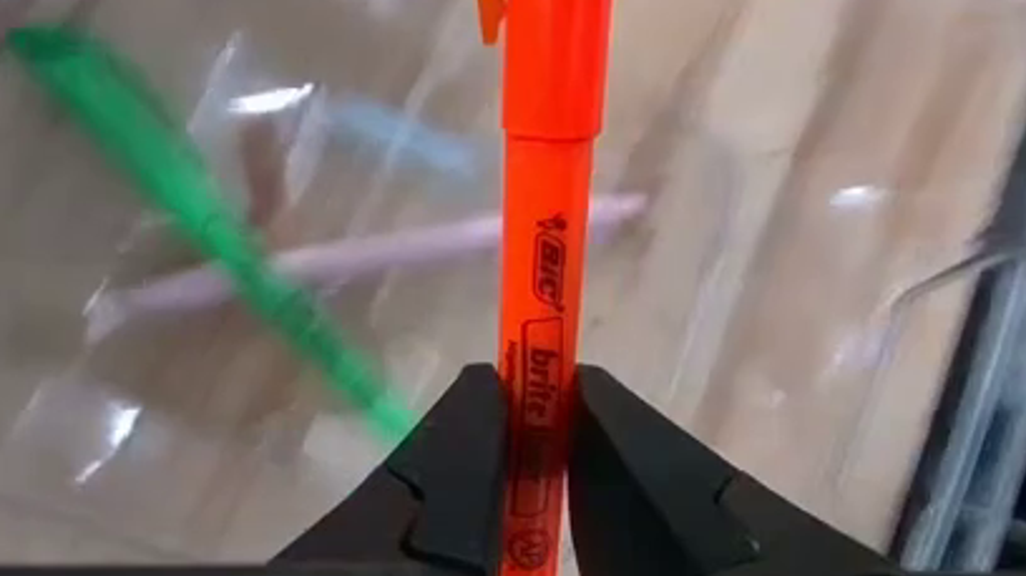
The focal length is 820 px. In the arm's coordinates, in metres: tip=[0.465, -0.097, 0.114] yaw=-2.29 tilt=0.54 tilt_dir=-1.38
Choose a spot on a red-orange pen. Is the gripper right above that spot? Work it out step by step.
Red-orange pen: at (554, 6)
Going straight down, the gripper lands at: (358, 366)
Gap right in the image ≈ -0.011 m (as if seen from straight overhead; perspective puts the point's pixel right of the landing spot)
Gap up in the image ≈ 0.044 m
Image right, in the arm's axes = (cos(yaw), sin(yaw)) = (cos(-2.29), sin(-2.29)) = (-0.659, -0.752)
Image up, in the arm's axes = (-sin(yaw), cos(yaw)) = (0.752, -0.659)
Move = gap right · image right + gap up · image up = -0.011 · (-0.659, -0.752) + 0.044 · (0.752, -0.659) = (0.040, -0.021) m
New position = tip + move = (0.465, -0.097) + (0.040, -0.021) = (0.505, -0.118) m
Length of the move = √(0.040² + (-0.021)²) = 0.045 m
Lined up (within 0.02 m)? 0.045 ≥ 0.02, so no
